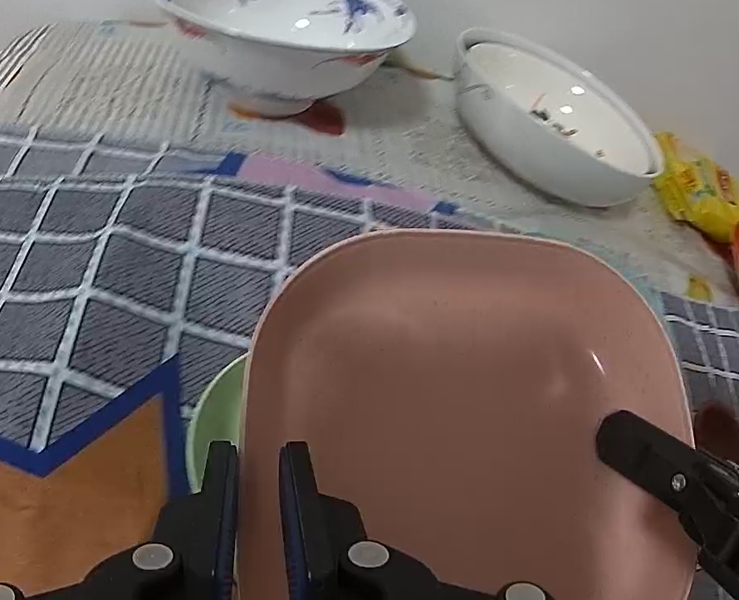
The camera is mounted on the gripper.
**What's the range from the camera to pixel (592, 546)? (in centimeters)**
14.7 centimeters from the camera.

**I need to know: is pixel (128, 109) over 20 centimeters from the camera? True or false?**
True

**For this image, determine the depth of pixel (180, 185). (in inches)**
Maybe 9.7 inches.

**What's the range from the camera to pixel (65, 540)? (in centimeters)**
Maybe 13.6 centimeters.

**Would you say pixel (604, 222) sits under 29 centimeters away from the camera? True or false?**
False

